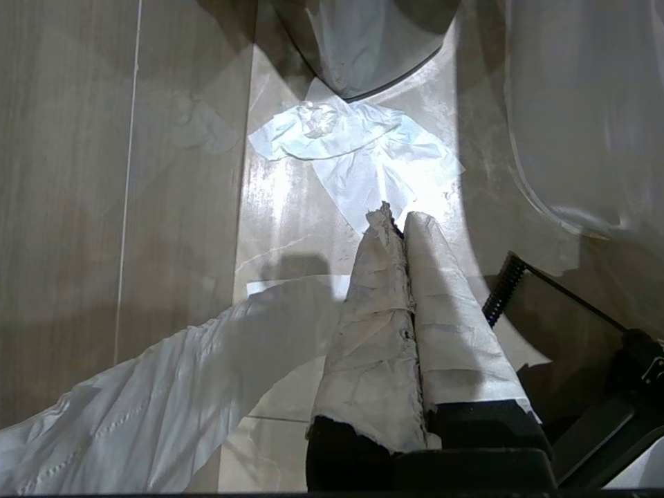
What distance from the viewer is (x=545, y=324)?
1.823ft

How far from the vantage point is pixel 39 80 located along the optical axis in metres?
0.23

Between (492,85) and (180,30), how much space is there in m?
0.37

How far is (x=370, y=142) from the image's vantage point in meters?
0.56

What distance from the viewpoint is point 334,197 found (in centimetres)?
57.3

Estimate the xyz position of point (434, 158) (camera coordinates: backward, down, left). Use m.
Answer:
(-0.561, -0.113, -0.129)

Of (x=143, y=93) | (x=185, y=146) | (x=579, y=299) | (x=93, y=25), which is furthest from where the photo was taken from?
(x=579, y=299)

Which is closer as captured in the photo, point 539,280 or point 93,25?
point 93,25

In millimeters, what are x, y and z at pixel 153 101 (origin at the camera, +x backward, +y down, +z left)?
(-347, -110, 133)

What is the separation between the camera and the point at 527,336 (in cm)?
55.8

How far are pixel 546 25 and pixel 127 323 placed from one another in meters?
0.48

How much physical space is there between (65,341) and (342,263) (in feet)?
1.16

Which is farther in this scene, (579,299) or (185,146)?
(579,299)

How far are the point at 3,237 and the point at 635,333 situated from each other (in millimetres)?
527

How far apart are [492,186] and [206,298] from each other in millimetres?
368

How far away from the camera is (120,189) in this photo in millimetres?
312

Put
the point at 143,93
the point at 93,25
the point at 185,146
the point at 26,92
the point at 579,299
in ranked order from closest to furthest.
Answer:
1. the point at 26,92
2. the point at 93,25
3. the point at 143,93
4. the point at 185,146
5. the point at 579,299

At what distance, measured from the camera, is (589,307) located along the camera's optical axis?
1.741ft

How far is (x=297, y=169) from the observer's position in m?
0.58

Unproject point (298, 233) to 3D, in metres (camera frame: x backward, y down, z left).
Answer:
(-0.579, -0.020, 0.042)

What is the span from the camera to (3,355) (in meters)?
0.22

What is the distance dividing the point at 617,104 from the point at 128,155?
0.36 m

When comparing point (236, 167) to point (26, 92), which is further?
point (236, 167)
